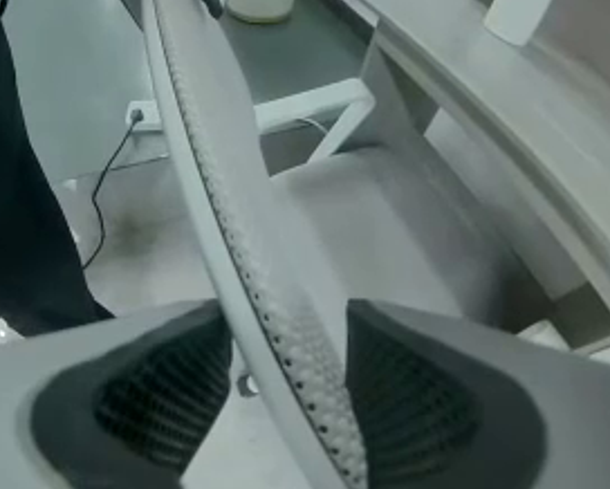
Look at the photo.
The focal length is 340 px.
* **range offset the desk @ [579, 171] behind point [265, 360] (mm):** 260
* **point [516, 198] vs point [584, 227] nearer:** point [584, 227]
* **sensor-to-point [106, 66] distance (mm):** 902
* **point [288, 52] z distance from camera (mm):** 1067
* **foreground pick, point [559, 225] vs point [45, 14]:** point [559, 225]
